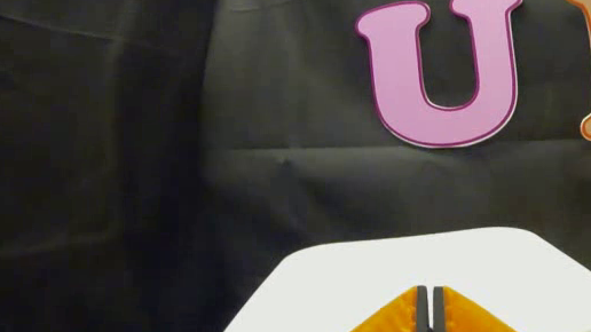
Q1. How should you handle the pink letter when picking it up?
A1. Grip it gently by an edge, since it looks thin and flat and could bend.

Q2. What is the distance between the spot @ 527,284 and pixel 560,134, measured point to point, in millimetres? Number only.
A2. 412

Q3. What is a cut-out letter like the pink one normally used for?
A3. It is normally used for spelling out words in displays or for teaching the alphabet.

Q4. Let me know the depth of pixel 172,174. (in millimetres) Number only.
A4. 796

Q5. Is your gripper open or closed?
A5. Closed, or very nearly

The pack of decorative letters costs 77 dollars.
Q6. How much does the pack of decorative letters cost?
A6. The pack costs 77 dollars.

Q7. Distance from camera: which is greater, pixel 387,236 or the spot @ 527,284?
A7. pixel 387,236

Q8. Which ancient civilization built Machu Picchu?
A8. The Inca

